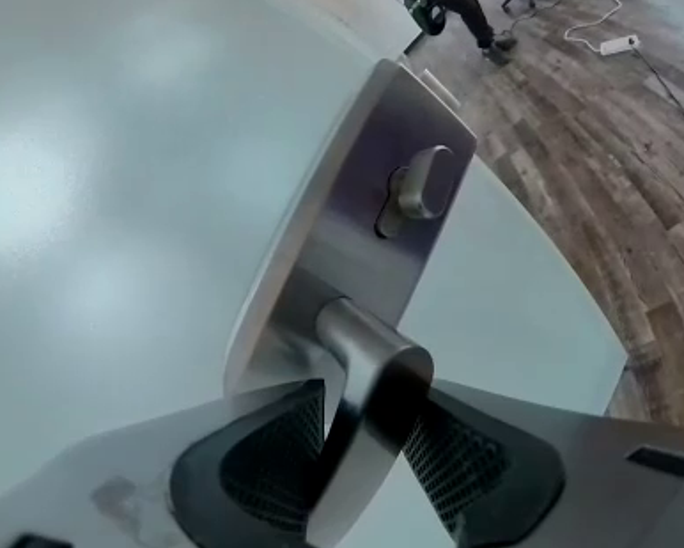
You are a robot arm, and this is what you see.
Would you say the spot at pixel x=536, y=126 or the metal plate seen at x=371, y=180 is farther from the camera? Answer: spot at pixel x=536, y=126
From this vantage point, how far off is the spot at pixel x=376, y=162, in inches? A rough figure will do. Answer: 4
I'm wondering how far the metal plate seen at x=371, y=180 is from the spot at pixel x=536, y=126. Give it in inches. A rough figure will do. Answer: 65
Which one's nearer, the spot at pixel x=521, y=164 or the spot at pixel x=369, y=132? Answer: spot at pixel x=369, y=132
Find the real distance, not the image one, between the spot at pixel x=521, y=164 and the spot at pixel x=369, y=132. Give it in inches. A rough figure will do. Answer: 59
